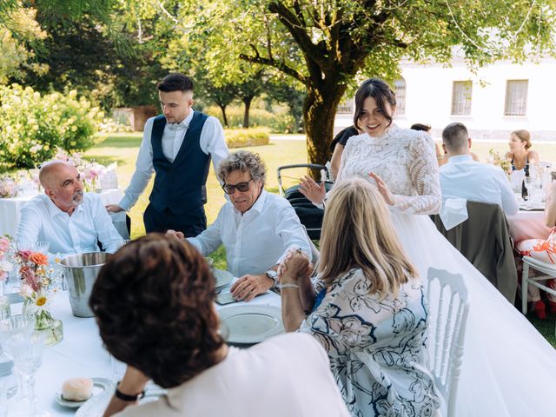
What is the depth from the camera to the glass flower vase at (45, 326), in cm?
165.1
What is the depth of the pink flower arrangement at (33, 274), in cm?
166.0
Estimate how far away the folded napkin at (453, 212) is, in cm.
371.1
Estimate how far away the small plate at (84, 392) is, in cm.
134.3
